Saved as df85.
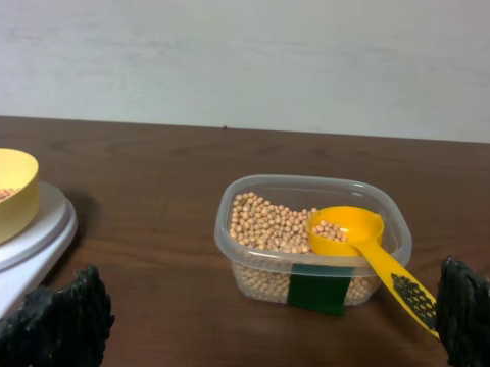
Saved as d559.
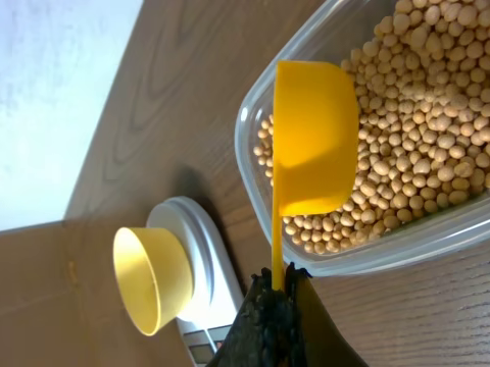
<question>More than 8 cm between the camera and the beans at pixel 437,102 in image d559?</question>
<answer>yes</answer>
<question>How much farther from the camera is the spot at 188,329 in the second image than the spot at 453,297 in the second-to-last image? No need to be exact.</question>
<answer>35 cm</answer>
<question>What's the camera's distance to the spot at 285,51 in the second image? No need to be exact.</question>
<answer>17 cm</answer>
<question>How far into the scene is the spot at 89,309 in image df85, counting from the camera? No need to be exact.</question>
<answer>9 cm</answer>
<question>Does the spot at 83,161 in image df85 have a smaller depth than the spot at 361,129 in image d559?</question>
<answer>no</answer>
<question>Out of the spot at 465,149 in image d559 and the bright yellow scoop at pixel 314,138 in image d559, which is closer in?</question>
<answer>the bright yellow scoop at pixel 314,138 in image d559</answer>
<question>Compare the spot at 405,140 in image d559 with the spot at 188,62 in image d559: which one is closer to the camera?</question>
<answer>the spot at 405,140 in image d559</answer>
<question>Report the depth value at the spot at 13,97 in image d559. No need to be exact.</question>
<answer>53 cm</answer>
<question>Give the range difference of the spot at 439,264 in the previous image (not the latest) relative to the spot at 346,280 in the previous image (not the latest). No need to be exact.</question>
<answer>8 cm</answer>
